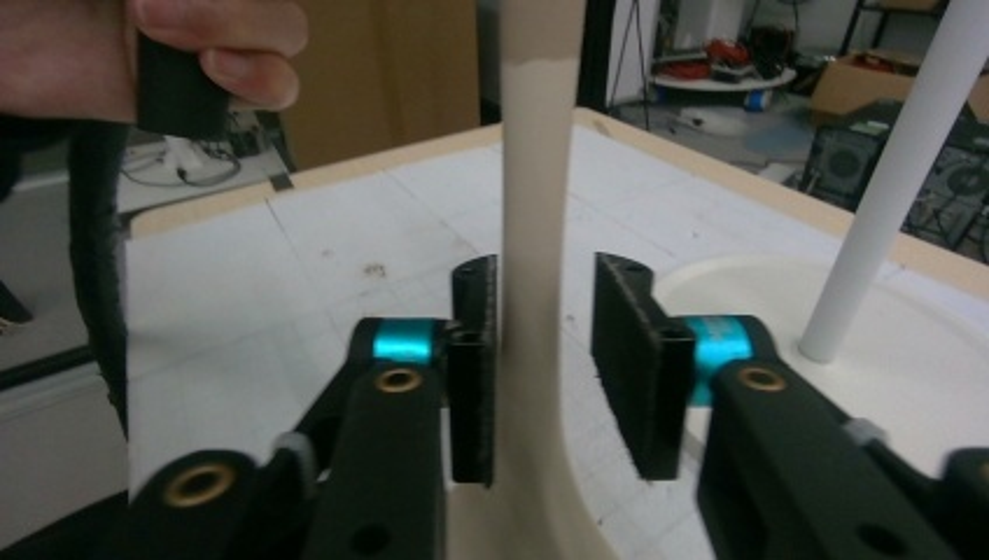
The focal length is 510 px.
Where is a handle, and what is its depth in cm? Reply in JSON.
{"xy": [183, 101], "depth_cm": 14.4}
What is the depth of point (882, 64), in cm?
235.2
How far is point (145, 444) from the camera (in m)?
0.269
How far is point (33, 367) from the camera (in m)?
1.277
